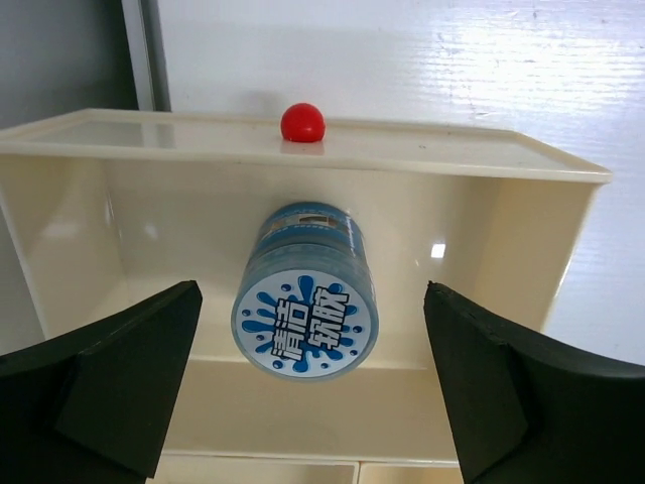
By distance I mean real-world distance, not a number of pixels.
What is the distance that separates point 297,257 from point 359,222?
7.2cm

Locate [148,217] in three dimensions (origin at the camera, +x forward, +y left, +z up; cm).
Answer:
(22.3, 10.1, 1.4)

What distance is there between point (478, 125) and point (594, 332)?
0.171 meters

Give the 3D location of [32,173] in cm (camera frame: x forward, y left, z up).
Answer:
(15.5, 11.6, 2.7)

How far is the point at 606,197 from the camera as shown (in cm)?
22.3

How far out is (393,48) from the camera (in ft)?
0.617

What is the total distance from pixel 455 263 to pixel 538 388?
0.572ft

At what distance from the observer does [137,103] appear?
0.656 ft

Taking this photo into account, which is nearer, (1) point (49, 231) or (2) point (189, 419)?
(1) point (49, 231)

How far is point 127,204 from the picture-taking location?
220mm

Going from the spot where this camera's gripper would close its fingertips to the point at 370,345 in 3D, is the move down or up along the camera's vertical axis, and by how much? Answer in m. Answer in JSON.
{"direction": "down", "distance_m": 0.027}

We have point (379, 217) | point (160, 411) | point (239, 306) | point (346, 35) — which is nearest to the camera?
point (160, 411)

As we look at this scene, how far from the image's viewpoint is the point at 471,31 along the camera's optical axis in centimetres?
18.5

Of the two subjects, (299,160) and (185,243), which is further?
(185,243)

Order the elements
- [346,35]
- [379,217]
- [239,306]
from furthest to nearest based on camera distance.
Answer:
[379,217] > [346,35] > [239,306]

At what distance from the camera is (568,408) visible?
6.1 centimetres

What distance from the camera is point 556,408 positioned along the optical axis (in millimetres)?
64

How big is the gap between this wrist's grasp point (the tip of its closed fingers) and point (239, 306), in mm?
34

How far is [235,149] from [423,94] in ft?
0.357

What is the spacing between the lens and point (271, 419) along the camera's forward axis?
23.0 centimetres

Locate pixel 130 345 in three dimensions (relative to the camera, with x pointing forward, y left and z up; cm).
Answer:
(10.0, 5.0, -2.6)

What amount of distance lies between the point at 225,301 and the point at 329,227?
9.7cm

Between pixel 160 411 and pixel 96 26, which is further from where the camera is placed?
pixel 96 26

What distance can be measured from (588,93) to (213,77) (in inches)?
7.41

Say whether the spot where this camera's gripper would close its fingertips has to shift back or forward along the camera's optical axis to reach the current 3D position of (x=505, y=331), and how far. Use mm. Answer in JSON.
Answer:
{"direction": "back", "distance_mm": 55}

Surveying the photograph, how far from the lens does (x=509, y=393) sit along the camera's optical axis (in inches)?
3.19

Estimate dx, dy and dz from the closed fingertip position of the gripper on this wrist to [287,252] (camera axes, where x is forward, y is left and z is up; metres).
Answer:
(0.018, 0.010, 0.014)
